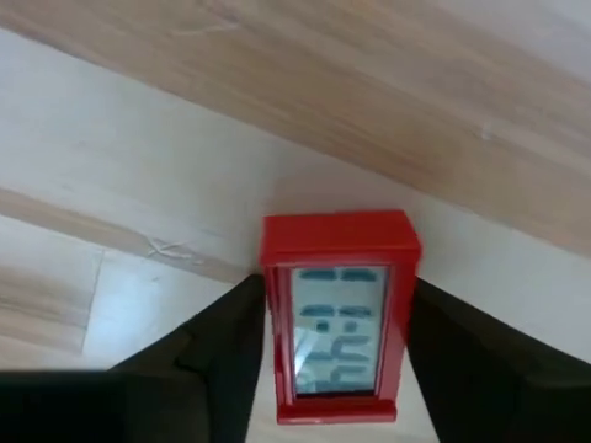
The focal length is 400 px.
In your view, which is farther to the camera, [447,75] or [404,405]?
[404,405]

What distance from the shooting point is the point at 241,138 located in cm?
7.8

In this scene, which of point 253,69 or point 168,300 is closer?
point 253,69

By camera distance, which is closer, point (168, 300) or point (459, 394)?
point (459, 394)

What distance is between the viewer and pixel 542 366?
60 mm

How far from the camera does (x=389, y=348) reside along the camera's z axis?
8.5 cm

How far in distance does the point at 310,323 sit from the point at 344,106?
0.141 ft

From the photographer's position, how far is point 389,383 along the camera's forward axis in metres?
0.09

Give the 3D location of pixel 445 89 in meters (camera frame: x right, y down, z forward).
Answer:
(0.028, -0.025, 0.074)

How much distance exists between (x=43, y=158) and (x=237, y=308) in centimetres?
4.9

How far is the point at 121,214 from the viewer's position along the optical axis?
0.280ft

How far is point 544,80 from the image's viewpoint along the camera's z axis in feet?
0.24

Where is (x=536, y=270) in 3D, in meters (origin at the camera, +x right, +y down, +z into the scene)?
(0.058, 0.012, 0.095)

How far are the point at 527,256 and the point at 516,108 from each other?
36 millimetres

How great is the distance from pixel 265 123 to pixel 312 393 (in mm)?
61

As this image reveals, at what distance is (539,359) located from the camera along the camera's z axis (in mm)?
62

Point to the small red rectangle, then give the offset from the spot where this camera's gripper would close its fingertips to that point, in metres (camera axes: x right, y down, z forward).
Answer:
(337, 313), offset (-0.002, 0.000, -0.028)

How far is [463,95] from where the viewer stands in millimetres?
75
